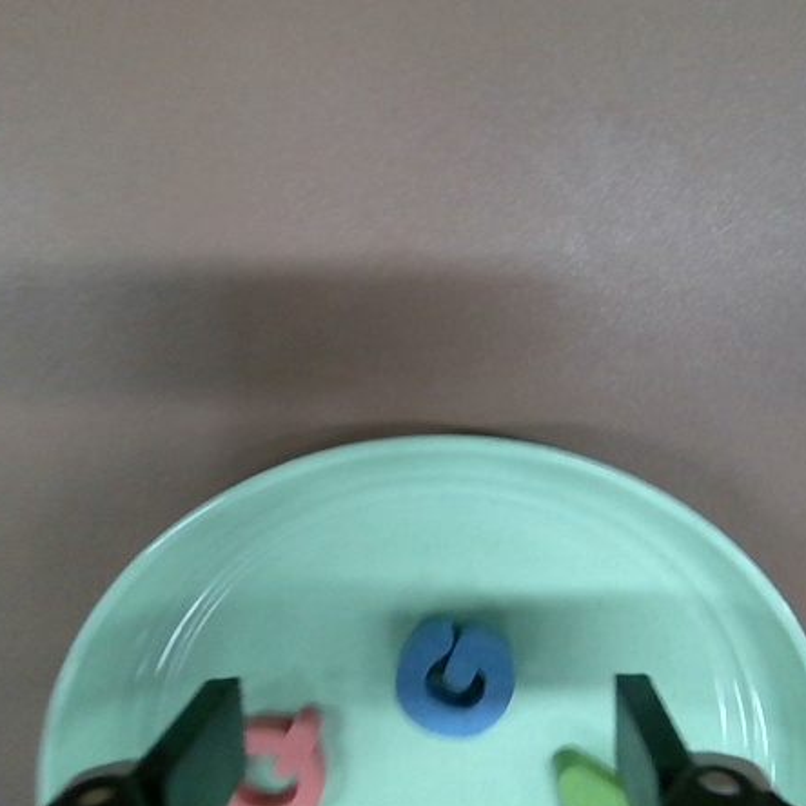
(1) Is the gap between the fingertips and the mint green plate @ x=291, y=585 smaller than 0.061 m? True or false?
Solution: true
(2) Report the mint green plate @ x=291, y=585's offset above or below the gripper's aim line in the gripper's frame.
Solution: up: 0.020 m
